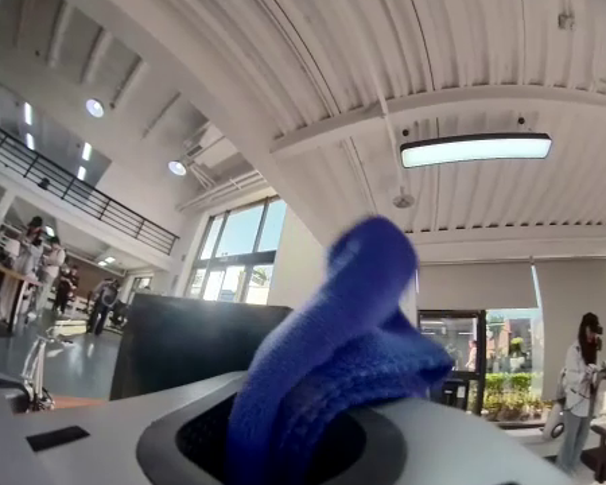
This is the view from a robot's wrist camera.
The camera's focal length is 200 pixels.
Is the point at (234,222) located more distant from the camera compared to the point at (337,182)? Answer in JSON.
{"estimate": true}
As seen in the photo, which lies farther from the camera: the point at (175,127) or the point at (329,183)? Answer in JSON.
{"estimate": "point at (175,127)"}
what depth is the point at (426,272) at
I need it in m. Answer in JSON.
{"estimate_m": 2.81}
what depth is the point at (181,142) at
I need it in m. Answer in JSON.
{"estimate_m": 5.40}
